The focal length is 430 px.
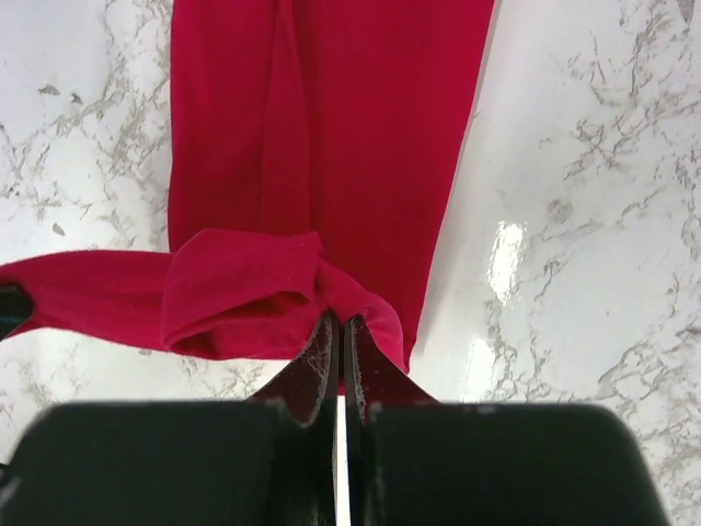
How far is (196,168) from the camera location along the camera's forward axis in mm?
257

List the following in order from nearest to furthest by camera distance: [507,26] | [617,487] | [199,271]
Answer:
[617,487] → [199,271] → [507,26]

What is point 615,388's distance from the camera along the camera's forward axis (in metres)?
0.242

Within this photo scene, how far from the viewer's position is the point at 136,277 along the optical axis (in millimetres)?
159

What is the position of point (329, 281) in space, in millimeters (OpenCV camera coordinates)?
(-6, 5, 139)

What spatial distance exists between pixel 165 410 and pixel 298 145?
0.217 m

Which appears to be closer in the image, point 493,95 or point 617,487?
point 617,487

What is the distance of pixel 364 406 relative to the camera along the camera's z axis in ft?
0.240

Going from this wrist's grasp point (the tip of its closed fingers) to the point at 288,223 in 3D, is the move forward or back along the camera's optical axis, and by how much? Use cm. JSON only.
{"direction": "forward", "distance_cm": 9.8}

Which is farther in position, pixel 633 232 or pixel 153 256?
pixel 633 232

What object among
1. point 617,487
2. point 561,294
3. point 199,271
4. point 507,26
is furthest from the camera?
point 561,294

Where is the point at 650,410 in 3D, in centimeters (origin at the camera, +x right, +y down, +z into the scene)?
(17.2, 8.3, 24.1)

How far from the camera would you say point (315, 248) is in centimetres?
14.7

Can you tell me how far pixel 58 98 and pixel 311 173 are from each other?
7.07 inches

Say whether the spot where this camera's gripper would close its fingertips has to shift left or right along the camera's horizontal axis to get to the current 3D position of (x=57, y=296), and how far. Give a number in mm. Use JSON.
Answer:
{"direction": "left", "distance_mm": 107}

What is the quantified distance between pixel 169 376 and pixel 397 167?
21.7 centimetres

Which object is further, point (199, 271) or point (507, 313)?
point (507, 313)

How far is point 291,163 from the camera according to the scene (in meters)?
0.239

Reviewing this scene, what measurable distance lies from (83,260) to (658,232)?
0.268 metres

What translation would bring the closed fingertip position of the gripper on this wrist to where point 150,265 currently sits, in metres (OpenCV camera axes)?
(-0.073, -0.020, 0.013)

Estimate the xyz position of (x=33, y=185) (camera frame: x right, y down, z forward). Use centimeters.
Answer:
(-21.8, -5.4, 29.3)

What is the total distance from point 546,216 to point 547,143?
38 millimetres

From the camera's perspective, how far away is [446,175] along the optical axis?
231mm

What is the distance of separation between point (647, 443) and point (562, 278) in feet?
0.364

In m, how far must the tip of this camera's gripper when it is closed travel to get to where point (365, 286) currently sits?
0.102

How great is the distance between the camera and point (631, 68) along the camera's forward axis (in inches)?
8.11

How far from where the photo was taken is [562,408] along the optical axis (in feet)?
0.111
